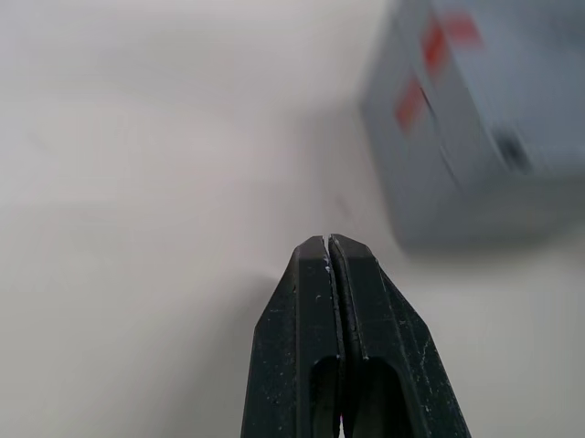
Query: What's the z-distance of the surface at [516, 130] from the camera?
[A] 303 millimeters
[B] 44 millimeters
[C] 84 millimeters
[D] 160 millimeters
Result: C
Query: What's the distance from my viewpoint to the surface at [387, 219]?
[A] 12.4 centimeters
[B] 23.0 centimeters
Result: A
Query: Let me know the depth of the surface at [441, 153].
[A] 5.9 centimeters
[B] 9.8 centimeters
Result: B
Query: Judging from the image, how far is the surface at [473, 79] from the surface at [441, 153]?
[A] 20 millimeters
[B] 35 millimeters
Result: A
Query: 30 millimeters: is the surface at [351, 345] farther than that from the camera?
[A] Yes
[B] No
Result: A
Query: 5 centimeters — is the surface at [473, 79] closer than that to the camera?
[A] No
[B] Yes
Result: A
